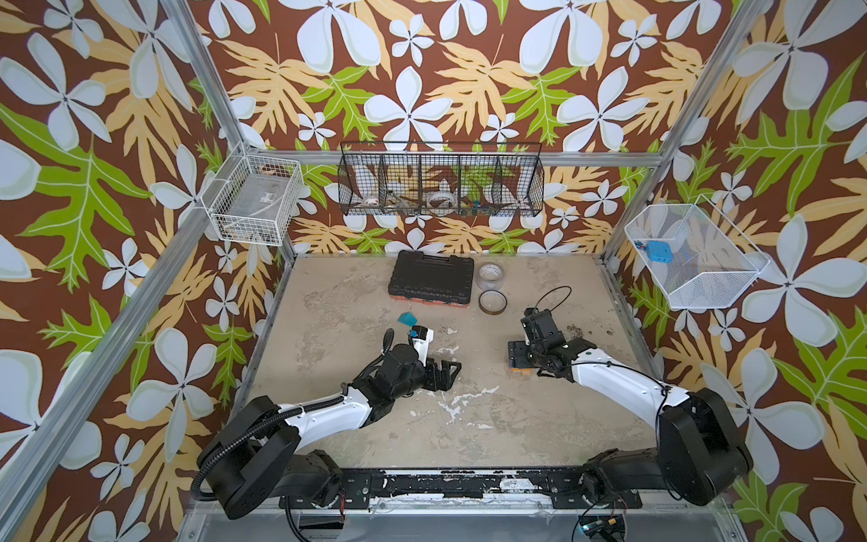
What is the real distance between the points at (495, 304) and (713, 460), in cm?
69.5
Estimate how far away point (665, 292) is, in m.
0.731
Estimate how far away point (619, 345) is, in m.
0.994
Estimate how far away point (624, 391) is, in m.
0.519
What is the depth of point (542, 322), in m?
0.700
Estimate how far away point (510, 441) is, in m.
0.829
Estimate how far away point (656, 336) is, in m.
0.999
